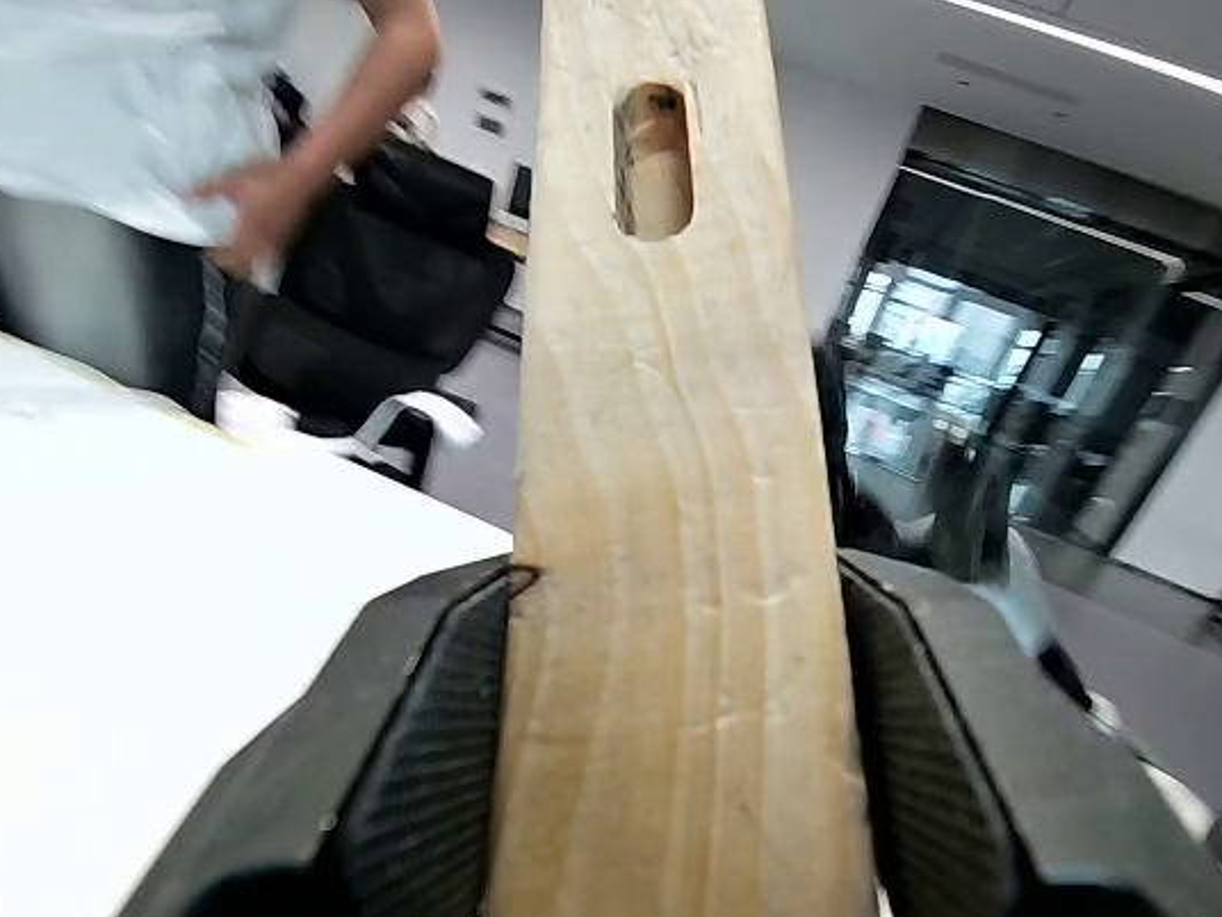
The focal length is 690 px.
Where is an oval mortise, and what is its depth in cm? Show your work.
Pixel: (650, 122)
Edge pixels: (616, 163), (689, 163)
Apparent size = 689 - 616 = 73 px
Real size ≈ 1.1 cm
Distance from the camera = focal length × real size / apparent size = 690 × 1.1 / 73 = 10.4 cm
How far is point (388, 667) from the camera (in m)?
0.06
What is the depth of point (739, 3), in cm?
11.1
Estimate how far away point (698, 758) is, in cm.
7.4
